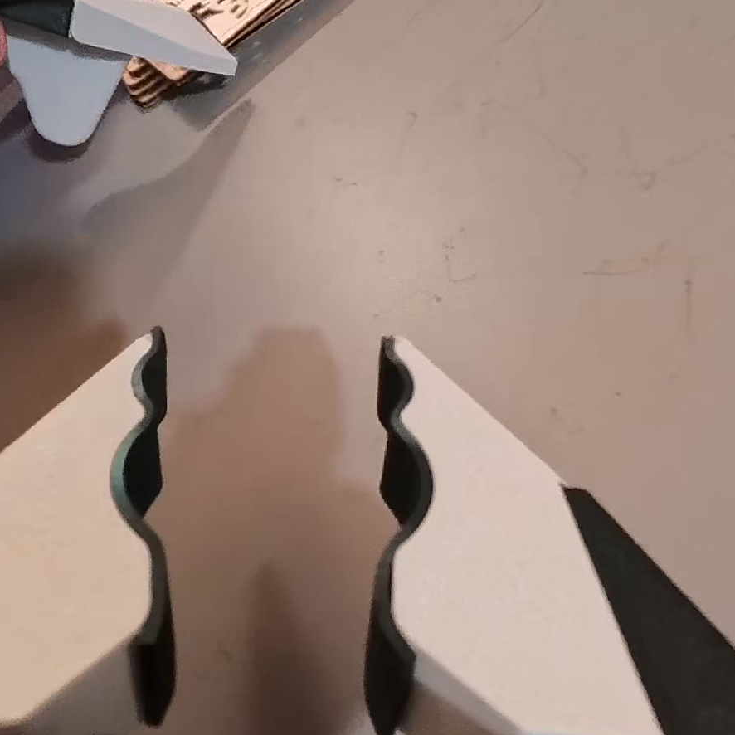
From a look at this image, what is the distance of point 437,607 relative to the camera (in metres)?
0.07

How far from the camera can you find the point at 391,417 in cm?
12.6

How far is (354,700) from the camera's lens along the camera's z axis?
14.7cm

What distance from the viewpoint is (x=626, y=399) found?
167 millimetres

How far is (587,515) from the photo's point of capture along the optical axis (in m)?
0.09

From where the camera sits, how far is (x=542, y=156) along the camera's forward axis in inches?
8.28

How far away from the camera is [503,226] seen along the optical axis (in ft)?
0.66

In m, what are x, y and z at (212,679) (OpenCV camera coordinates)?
(-0.039, 0.078, 0.157)

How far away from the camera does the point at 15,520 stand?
0.08 meters

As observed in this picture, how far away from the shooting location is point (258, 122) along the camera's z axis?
0.26m
